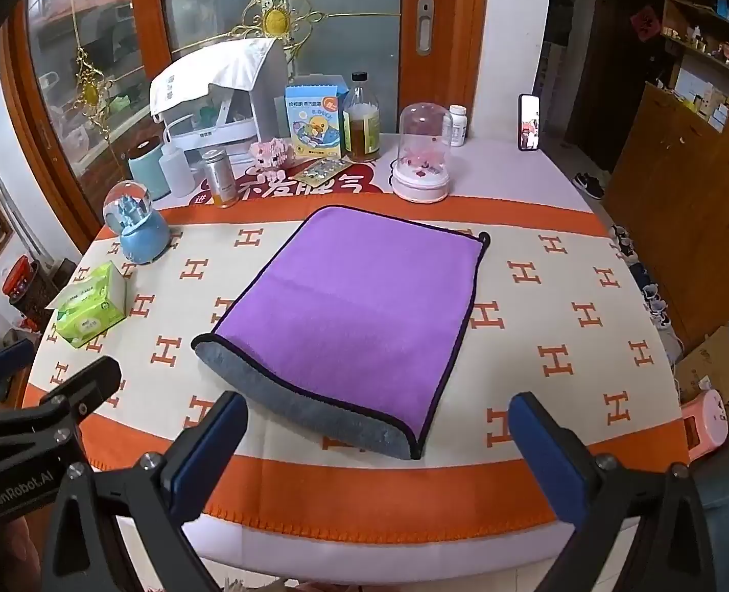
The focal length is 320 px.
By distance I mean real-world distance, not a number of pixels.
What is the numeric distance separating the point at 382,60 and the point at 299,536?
0.943m

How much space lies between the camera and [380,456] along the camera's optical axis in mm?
291

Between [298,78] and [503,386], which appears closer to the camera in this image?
[503,386]

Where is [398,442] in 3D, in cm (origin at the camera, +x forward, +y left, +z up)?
(27.8, -3.2, -14.2)

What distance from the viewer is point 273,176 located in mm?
606

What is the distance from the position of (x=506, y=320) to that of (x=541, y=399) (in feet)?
0.385

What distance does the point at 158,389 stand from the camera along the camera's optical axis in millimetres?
334

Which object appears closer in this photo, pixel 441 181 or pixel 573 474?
pixel 573 474

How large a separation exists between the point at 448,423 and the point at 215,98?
0.748 meters

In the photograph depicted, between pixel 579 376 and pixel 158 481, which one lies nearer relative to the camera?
pixel 158 481

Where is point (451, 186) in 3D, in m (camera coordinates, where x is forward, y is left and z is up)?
(0.575, -0.170, 0.217)

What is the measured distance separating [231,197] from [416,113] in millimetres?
375

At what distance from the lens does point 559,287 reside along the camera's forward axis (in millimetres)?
416

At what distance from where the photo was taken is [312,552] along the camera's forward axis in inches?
8.97

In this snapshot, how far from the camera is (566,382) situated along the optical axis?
0.323 m

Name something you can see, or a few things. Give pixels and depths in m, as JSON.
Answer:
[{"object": "phone", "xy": [529, 121], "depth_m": 0.650}]

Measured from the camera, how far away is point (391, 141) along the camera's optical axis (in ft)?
2.320

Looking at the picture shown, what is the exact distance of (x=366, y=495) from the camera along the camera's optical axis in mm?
266
